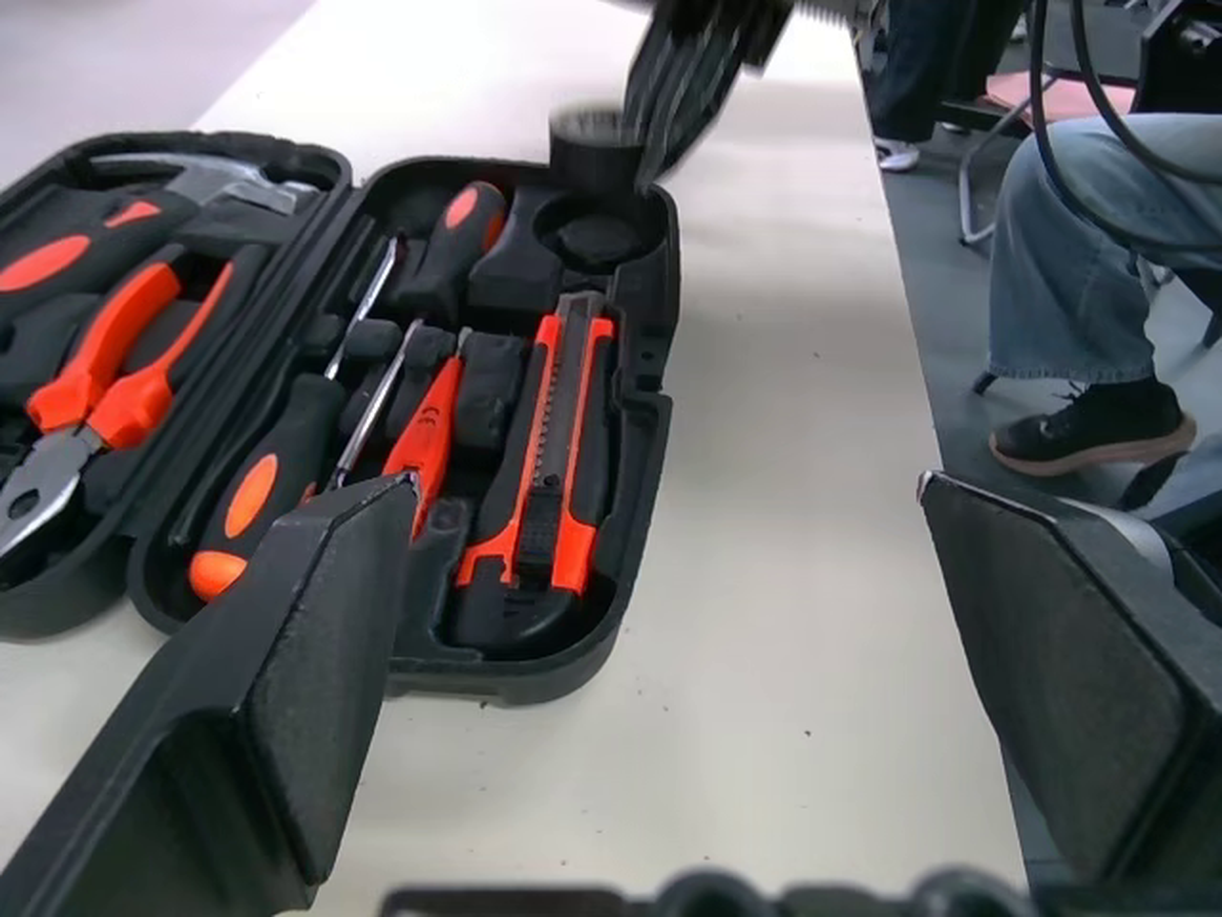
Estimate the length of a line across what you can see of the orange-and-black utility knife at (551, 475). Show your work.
Physical size ≈ 3.4 cm
Opposite edges: (503, 466), (607, 487)
Size in the image = √((607 - 503)² + (487 - 466)²) = 106 px
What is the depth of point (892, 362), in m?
0.301
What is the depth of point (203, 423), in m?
0.238
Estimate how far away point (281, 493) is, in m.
0.224
